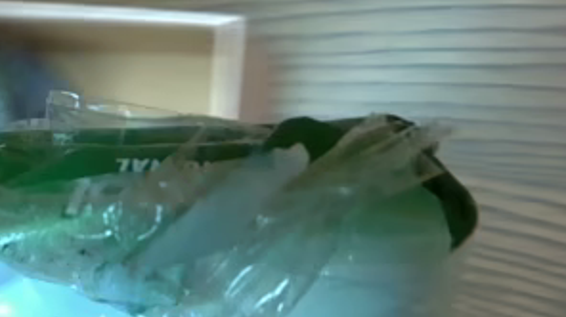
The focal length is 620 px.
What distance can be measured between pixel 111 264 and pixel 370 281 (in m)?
0.02

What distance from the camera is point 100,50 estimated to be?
334 mm

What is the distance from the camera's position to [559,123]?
1.041ft

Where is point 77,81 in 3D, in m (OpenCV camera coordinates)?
(-0.118, -0.044, 0.342)

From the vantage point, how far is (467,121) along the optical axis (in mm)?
322

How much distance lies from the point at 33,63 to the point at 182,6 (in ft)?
0.29

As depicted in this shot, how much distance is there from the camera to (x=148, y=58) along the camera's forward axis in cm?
33.8

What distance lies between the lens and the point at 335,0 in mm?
328

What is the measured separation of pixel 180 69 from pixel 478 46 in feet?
0.51

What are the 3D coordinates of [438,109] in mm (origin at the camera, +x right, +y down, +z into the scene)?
(77, -25, 323)

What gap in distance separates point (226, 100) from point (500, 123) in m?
0.15

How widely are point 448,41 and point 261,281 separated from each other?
288mm

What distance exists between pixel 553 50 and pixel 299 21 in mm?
124

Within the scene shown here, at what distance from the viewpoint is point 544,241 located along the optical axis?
12.53 inches

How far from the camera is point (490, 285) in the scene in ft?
1.05

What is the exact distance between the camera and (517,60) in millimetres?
319

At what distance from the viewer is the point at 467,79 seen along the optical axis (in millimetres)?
322

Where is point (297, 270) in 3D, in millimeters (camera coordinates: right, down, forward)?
(1, 10, 56)
